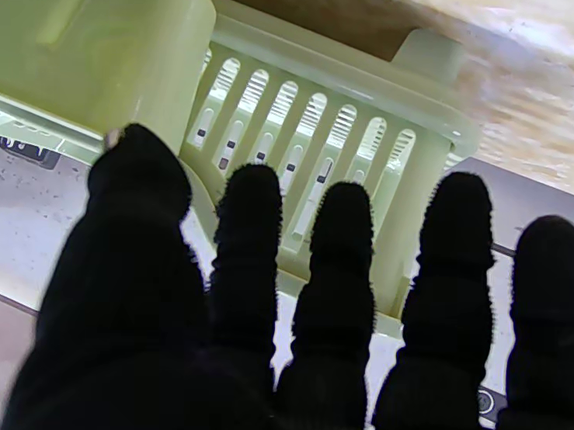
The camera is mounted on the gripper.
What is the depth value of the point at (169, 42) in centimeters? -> 22.7
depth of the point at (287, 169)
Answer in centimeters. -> 26.8
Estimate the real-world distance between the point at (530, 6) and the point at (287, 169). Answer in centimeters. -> 16.0
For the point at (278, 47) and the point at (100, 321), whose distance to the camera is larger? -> point at (278, 47)
